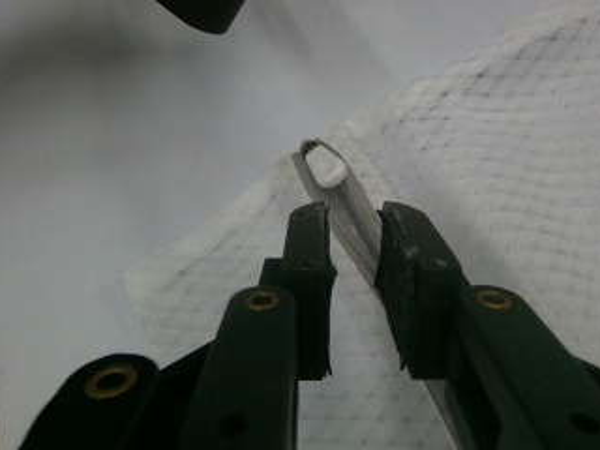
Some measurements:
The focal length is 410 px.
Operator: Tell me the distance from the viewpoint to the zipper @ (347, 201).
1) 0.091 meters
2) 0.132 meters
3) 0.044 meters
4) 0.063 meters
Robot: 2) 0.132 meters
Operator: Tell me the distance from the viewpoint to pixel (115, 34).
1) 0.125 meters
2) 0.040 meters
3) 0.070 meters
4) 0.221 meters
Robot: 4) 0.221 meters
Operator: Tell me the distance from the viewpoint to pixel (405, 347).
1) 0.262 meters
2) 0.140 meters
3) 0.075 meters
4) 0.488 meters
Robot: 3) 0.075 meters
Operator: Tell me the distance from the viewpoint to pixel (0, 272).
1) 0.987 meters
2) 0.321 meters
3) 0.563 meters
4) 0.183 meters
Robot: 4) 0.183 meters
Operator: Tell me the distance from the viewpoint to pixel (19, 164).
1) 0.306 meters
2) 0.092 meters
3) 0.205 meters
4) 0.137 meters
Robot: 3) 0.205 meters
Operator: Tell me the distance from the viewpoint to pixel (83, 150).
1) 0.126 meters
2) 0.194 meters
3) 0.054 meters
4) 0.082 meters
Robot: 2) 0.194 meters
